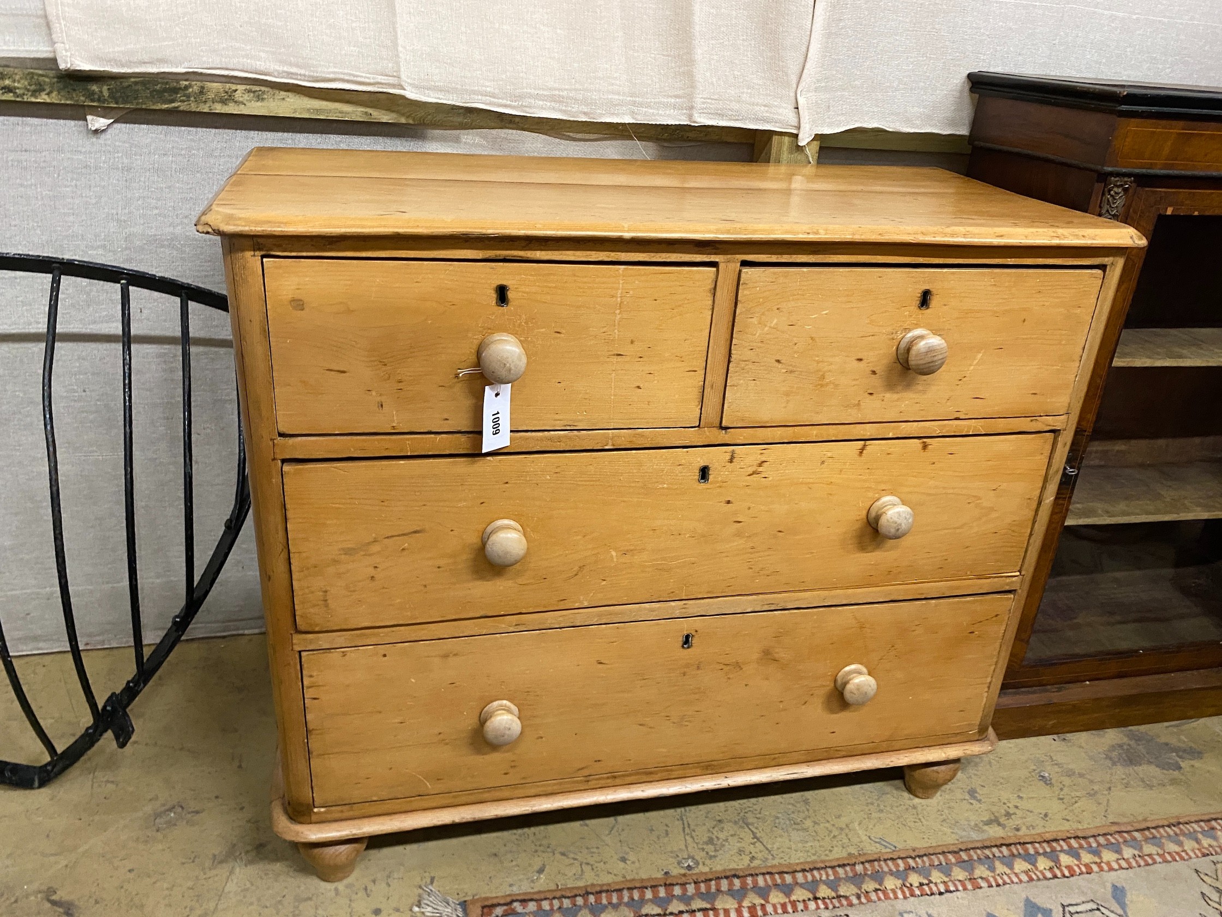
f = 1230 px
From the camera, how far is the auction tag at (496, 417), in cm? 132.7 centimetres
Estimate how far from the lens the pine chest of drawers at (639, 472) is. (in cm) 140.5 centimetres
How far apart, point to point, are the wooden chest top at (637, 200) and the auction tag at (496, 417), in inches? 11.9 inches
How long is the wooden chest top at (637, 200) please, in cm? 102.9 centimetres
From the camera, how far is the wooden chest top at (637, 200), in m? 1.401 metres
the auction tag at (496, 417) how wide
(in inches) 1.0 inches
